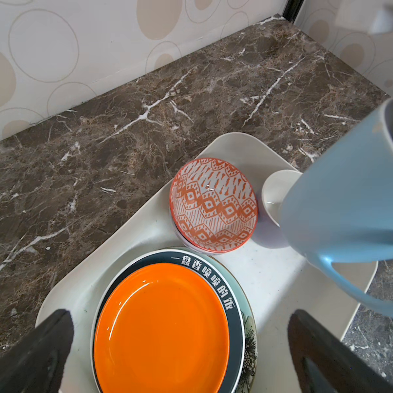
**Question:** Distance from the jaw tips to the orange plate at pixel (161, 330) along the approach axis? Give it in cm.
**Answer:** 10.5 cm in the pointing direction.

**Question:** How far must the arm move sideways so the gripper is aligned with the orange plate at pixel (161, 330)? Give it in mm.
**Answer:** Approximately 20 mm to the left.

